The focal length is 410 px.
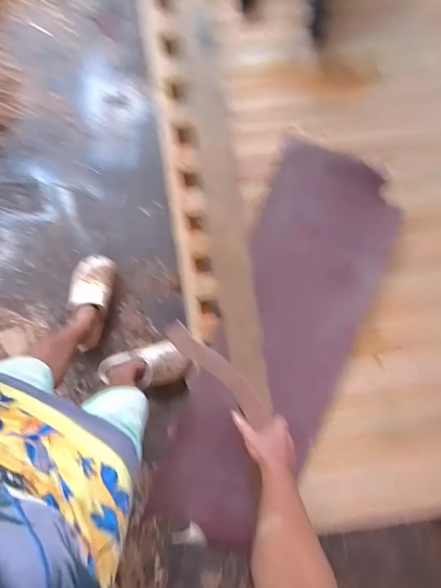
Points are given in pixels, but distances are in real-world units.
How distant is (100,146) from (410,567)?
188.9 centimetres

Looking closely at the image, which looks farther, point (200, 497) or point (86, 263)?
point (86, 263)

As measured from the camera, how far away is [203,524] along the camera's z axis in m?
0.92

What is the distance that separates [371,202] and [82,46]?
43.01 inches

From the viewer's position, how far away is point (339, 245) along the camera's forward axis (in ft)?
2.72

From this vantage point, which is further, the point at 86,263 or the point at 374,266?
the point at 86,263

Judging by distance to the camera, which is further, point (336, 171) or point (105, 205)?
point (105, 205)

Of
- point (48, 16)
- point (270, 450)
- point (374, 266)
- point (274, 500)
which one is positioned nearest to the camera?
point (274, 500)

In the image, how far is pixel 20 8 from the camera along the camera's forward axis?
1296mm

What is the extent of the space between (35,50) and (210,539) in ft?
4.93

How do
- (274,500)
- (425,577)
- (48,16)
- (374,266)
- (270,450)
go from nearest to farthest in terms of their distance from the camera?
(274,500)
(270,450)
(374,266)
(48,16)
(425,577)

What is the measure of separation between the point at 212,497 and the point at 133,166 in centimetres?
102.1

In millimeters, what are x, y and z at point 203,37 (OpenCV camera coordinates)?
(-33, -509, 813)

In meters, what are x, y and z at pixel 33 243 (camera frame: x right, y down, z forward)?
(-0.640, -0.174, 1.400)

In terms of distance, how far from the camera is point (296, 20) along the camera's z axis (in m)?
0.86

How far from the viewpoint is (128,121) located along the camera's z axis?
1.34 m

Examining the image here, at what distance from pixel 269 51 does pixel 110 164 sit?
0.69 metres

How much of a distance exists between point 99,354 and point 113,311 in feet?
0.52

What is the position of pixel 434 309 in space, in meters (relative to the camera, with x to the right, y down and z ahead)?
(0.579, 0.041, 1.111)

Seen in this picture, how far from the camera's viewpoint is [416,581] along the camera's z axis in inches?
60.76

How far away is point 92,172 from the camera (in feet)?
4.48

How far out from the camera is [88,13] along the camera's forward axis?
131.3 centimetres

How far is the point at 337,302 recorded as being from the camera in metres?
0.86
